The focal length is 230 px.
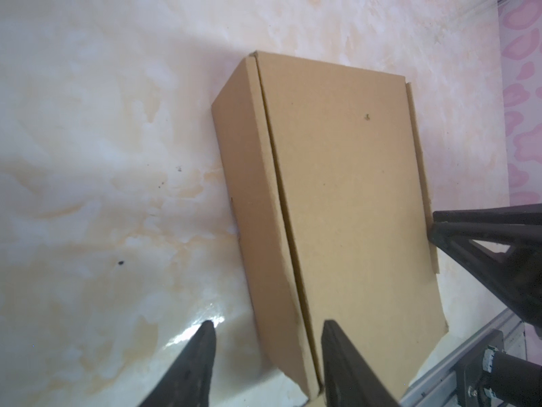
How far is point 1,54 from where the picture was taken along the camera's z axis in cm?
9.3

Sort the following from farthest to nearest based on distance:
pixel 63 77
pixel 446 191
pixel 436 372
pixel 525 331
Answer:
pixel 525 331, pixel 446 191, pixel 436 372, pixel 63 77

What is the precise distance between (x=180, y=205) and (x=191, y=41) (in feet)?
0.31

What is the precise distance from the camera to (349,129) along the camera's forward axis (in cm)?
14.1

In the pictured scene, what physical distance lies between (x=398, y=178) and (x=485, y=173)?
44.0cm

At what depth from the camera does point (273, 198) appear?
110mm

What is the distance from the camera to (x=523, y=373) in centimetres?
32.8

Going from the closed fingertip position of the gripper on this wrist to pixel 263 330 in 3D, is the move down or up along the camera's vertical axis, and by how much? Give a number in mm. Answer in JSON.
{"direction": "down", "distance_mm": 26}

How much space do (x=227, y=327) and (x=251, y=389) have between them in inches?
1.76

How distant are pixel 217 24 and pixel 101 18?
0.07 meters

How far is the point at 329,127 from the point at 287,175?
0.139ft

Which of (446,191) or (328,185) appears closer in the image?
(328,185)

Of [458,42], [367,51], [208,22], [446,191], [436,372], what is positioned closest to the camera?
[208,22]

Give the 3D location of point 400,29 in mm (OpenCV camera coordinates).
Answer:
(164, -205, 290)

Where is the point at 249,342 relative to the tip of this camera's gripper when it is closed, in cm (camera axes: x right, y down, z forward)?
(-1.2, 3.5, 5.6)

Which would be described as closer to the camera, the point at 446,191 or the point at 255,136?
the point at 255,136

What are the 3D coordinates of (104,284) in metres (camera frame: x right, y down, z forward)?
(-0.081, 0.036, 0.109)

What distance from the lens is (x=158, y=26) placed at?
0.13 m

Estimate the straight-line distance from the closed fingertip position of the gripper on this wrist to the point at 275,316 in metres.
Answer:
0.04

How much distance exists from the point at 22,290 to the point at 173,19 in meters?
0.15

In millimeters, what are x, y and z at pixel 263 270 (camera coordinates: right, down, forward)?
(-5, 36, 131)

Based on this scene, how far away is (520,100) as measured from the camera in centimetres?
58.2

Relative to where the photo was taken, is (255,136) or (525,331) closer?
(255,136)

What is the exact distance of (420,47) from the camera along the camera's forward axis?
12.55 inches

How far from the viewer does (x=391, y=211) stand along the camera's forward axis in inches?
6.39

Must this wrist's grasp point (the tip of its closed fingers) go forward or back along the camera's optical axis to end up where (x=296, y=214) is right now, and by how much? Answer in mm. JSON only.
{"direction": "forward", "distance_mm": 20}

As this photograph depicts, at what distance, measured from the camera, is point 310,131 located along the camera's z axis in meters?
0.12
